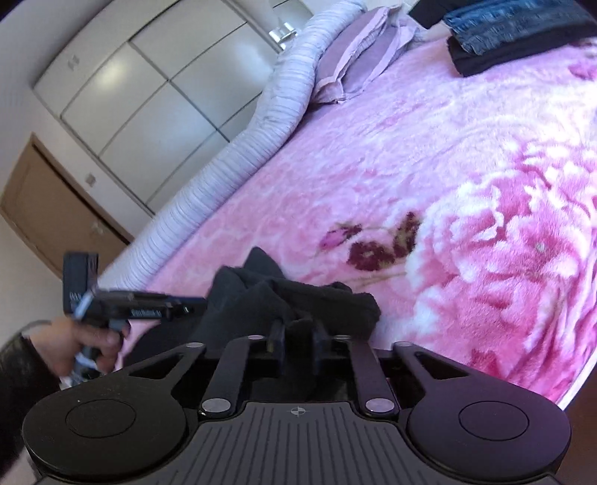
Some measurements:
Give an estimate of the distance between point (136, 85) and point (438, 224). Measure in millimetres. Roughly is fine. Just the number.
2626

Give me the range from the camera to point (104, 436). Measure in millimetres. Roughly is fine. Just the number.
37

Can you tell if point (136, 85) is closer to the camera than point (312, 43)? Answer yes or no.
No

